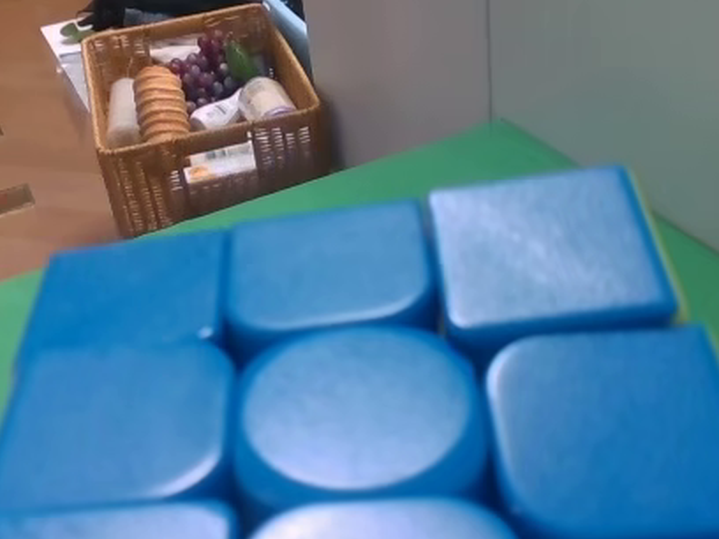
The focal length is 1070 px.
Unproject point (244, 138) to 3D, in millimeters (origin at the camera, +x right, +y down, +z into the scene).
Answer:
(-125, -142, 1160)

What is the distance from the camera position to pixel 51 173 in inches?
84.81

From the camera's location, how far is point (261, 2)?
152.3 centimetres

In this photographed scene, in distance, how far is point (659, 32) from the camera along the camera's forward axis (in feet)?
2.02

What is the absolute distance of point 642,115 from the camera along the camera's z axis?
2.178 feet

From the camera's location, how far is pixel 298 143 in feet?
3.85

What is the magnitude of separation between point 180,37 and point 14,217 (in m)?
0.77

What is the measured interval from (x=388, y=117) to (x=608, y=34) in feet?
1.21

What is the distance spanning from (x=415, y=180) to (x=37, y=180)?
5.102 feet

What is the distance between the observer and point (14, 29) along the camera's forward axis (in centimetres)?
276.4

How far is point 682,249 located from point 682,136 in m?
0.07

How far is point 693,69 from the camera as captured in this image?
606 millimetres

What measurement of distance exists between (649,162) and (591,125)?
0.185ft

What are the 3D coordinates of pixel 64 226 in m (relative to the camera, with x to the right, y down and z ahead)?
(-0.548, -0.080, 1.986)

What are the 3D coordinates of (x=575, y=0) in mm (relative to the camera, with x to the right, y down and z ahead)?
(135, -168, 678)

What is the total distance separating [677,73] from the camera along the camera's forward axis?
0.62 m

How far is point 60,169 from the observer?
7.106ft
